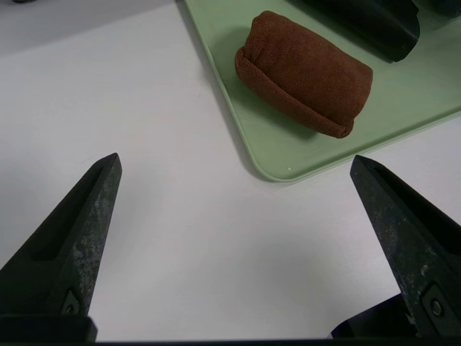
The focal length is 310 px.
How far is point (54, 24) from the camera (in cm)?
31.5
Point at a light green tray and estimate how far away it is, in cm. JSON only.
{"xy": [458, 72], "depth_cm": 33.9}
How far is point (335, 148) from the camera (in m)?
0.314
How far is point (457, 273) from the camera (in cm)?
6.9
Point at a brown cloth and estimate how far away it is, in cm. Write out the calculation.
Location: (296, 70)
Edges: (245, 43), (361, 108)
Span in pixels = sqrt((361 - 245)^2 + (108 - 43)^2) = 133 px
Actual span: about 11.2 cm
Depth = focal length * actual span / span in pixels = 310 * 11.2 / 133 = 26.1 cm
